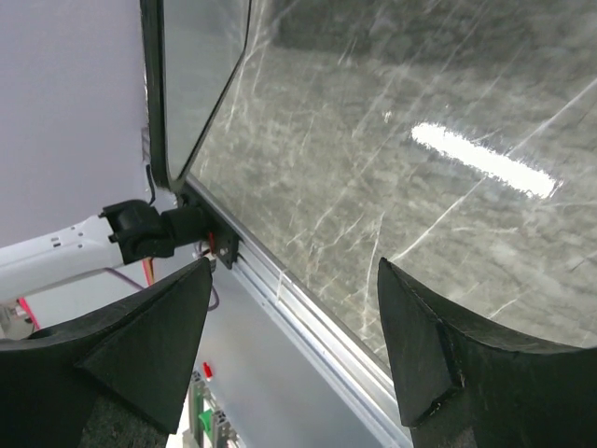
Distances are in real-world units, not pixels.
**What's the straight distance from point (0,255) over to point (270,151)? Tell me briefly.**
Straight-line distance, point (0,255) to point (270,151): 35.2 cm.

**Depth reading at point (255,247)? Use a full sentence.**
Point (255,247) lies at roughly 51.3 cm from the camera.

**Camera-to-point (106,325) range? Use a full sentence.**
The estimated depth of point (106,325) from the camera is 8.1 cm.

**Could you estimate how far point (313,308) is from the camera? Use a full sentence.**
The photo places point (313,308) at a depth of 43.9 cm.

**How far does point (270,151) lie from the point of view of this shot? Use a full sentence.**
The photo places point (270,151) at a depth of 43.3 cm.

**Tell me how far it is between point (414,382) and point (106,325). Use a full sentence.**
In the real scene, point (414,382) and point (106,325) are separated by 7.7 cm, point to point.

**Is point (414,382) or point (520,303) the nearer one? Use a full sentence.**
Between point (414,382) and point (520,303), the one that comes first in depth is point (414,382).

